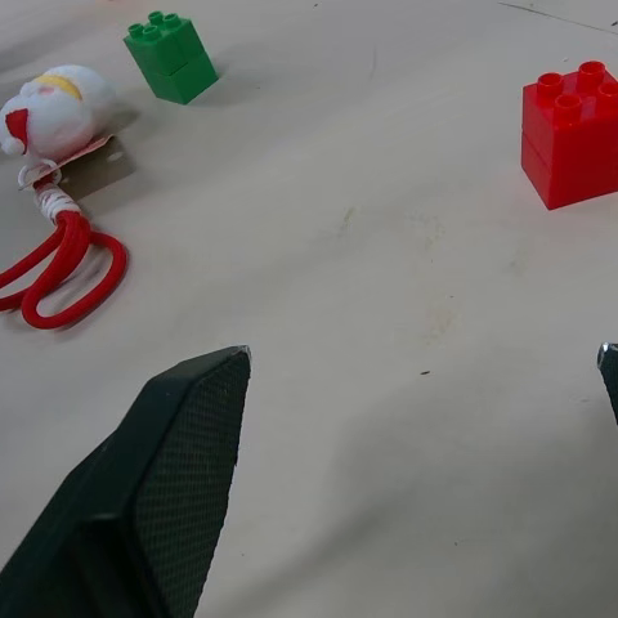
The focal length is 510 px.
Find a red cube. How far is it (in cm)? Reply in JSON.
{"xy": [580, 133], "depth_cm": 16.9}
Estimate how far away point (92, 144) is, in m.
0.273
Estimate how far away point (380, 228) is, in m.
0.199
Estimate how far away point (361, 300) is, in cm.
17.8
